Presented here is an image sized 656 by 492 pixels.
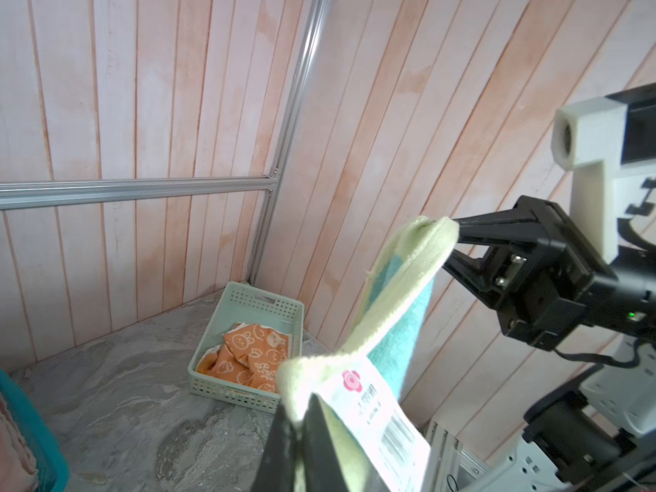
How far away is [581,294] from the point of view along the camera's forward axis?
0.182 meters

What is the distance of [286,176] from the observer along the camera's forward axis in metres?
0.905

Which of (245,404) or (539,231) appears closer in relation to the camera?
(539,231)

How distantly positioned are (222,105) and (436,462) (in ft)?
3.195

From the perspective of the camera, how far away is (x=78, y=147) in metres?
0.452

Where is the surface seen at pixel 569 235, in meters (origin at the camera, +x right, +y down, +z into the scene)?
(0.164, -0.006, 0.208)

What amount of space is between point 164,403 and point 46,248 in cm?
37.7

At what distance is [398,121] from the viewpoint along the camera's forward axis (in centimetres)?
71.8

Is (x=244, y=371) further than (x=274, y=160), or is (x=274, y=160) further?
(x=274, y=160)

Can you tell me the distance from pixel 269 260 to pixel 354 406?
0.943 meters

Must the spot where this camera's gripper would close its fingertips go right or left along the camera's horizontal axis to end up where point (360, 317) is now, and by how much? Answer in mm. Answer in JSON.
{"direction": "right", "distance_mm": 29}

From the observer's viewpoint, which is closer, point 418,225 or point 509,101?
point 418,225

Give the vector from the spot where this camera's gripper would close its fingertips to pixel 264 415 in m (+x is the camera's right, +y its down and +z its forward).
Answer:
(-0.142, 0.321, 0.535)

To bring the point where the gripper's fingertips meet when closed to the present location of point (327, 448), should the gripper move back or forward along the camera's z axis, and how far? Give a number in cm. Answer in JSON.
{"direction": "back", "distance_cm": 2.3}

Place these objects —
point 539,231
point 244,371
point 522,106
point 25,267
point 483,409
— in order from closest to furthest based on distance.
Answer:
point 539,231
point 25,267
point 522,106
point 244,371
point 483,409

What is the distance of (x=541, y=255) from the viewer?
0.204 metres

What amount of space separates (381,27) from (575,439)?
80.8cm

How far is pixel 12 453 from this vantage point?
0.353 m

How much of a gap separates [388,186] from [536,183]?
0.305 metres

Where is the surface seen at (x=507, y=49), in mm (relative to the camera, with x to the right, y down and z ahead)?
(351, -364, 598)

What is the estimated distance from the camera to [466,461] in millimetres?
740

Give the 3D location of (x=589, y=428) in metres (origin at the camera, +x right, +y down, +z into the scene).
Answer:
(0.332, 0.219, 0.386)

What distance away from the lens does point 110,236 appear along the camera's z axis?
0.563 metres

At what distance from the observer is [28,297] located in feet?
1.559

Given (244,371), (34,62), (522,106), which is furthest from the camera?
(244,371)

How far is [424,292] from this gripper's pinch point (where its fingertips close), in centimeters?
10.2

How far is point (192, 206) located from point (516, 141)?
76.6cm
